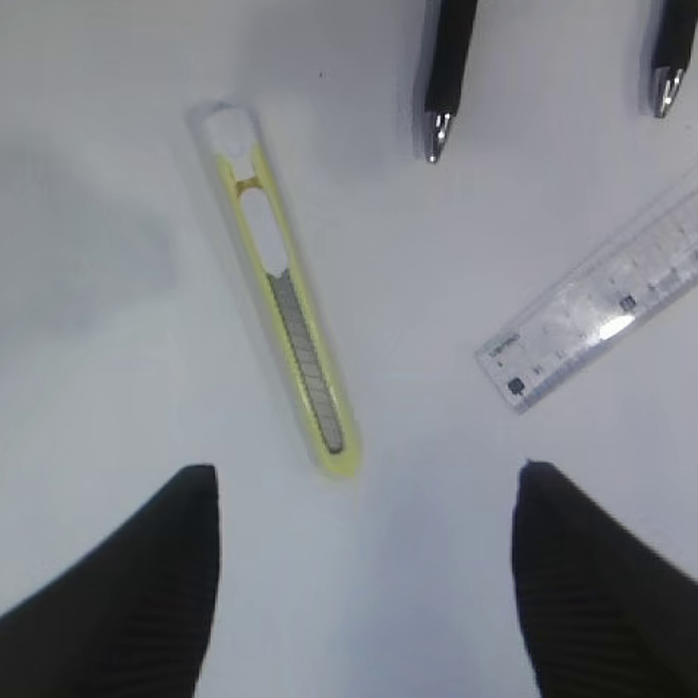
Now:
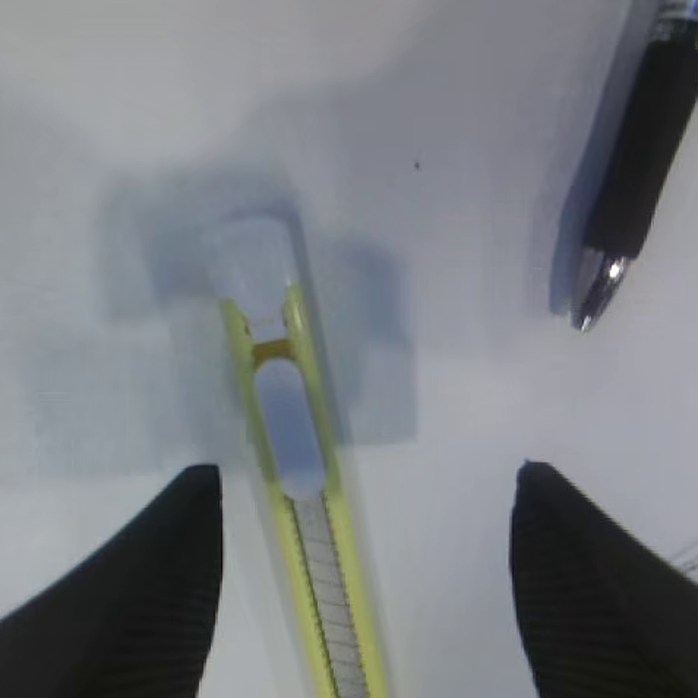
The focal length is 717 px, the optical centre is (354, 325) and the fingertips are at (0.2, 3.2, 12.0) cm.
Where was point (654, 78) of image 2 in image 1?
[448, 6]
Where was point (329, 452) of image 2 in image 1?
[289, 245]
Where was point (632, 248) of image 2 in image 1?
[451, 106]
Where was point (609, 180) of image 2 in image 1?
[433, 69]
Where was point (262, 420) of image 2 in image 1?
[247, 226]
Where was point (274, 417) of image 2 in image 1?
[253, 222]
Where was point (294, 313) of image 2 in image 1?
[258, 161]
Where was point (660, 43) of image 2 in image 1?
out of view
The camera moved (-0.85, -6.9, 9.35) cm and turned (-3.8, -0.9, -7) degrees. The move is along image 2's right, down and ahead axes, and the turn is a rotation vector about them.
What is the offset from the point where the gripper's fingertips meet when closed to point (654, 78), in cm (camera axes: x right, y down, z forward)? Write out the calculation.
Same point in image 1: (448, 6)
Lens distortion: small
Corrected for the turn = (448, 6) rotated by (3.8, 0.9, 7) degrees = (505, -38)
Parallax in x = 505 - 654 = -149 px
Pixels from centre = 505 - 354 = 151 px
Depth = (focal length * move right - pixels from centre * move ahead) / parallax = (717 * (-0.85) - 151 * 9.35) / (-149) = (-609.45 - 1411.85) / (-149) = -2021.3 / (-149) = 13.6 cm
Right of the camera = (x - centre x) * depth / focal length = (654 - 354) * 13.6 / 717 = 5.7 cm
Down from the camera = (y - centre y) * depth / focal length = (78 - 325) * 13.6 / 717 = -4.7 cm
Offset = (right, down, depth) - fingertips = (5.7, -4.7, 13.6) - (0.2, 3.2, 12.0) = (5.5, -7.9, 1.6) cm
Between the fingers? no
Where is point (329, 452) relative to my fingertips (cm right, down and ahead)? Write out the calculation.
Same point in image 1: (289, 245)
Lens distortion: small
Corrected for the turn = (289, 245) rotated by (3.8, 0.9, 7) degrees = (313, 190)
Parallax in y = 190 - 452 = -262 px
Pixels from centre = 190 - 325 = -135 px
Depth = (focal length * move down - pixels from centre * move ahead) / parallax = (717 * (-6.9) - (-135) * 9.35) / (-262) = (-4947.3 - (-1262.25)) / (-262) = -3685.05 / (-262) = 14.1 cm
Right of the camera = (x - centre x) * depth / focal length = (329 - 354) * 14.1 / 717 = -0.5 cm
Down from the camera = (y - centre y) * depth / focal length = (452 - 325) * 14.1 / 717 = 2.5 cm
Offset = (right, down, depth) - fingertips = (-0.5, 2.5, 14.1) - (0.2, 3.2, 12.0) = (-0.7, -0.7, 2.1) cm
Between the fingers? no
